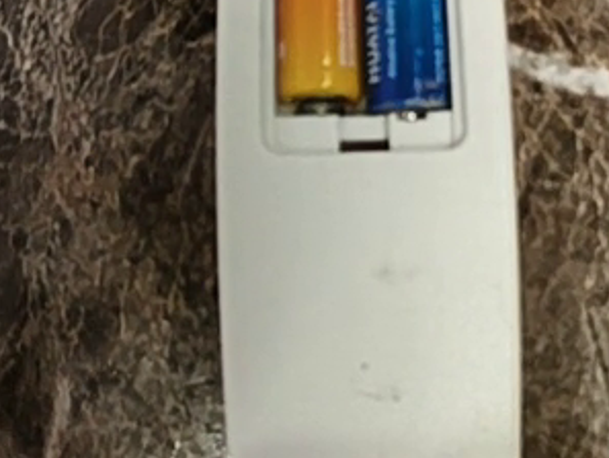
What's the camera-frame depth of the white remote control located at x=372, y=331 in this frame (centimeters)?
8.0 cm
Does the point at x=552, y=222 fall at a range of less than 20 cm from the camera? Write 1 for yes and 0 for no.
1
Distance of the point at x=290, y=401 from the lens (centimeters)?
8.0 cm
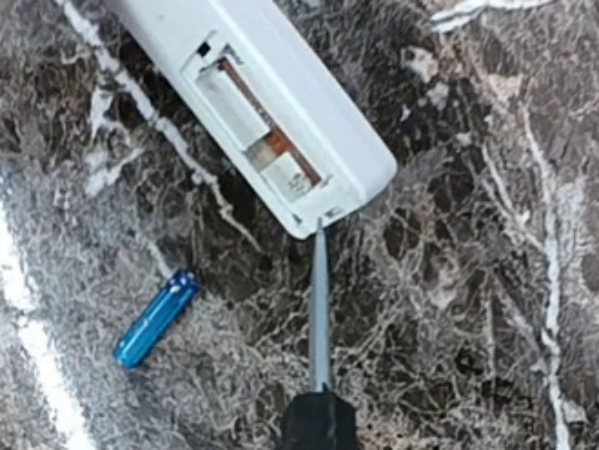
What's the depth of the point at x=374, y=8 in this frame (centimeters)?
24.6 cm
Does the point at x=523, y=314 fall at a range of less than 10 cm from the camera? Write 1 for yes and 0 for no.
0
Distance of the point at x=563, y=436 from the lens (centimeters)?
23.1 cm
